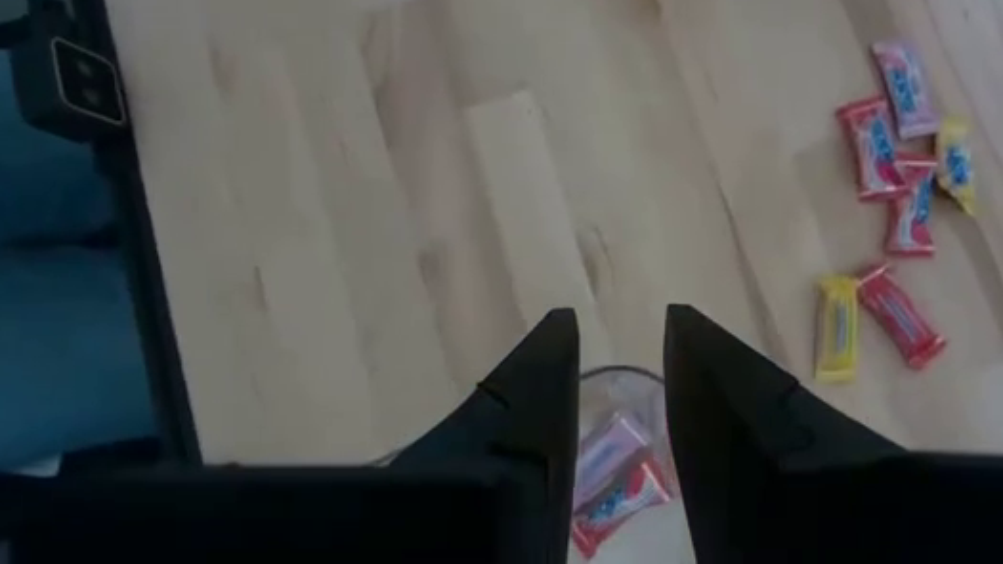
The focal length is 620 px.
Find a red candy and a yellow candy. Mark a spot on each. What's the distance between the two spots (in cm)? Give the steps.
Red candy: pixel (910, 238), depth ≈ 35.5 cm
Yellow candy: pixel (837, 318), depth ≈ 34.9 cm
Difference in the image plane ≈ 6.4 cm
Depth difference = 35.5 - 34.9 = 0.6 cm
Total distance = √(difference in the image plane² + depth difference²) = √(6.4² + 0.6²) = 6.4 cm
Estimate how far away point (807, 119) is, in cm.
37.6
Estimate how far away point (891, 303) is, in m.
0.35
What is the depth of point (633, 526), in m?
0.33
